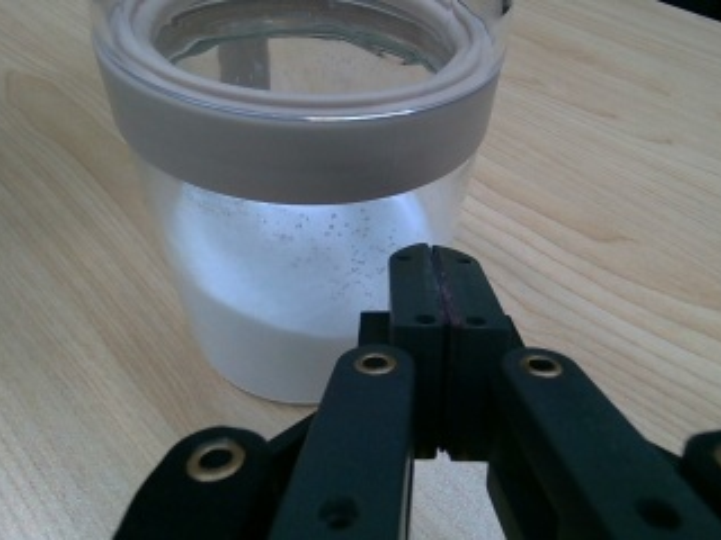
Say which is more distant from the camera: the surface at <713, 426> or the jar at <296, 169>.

surface at <713, 426>

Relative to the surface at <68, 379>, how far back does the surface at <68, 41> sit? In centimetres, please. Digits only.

14.1

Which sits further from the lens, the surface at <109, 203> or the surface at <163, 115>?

surface at <109, 203>

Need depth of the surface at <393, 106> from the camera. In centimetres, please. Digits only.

7.8

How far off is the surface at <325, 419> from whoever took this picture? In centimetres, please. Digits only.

6.2

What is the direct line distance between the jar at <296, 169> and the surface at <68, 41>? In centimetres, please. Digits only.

28.0

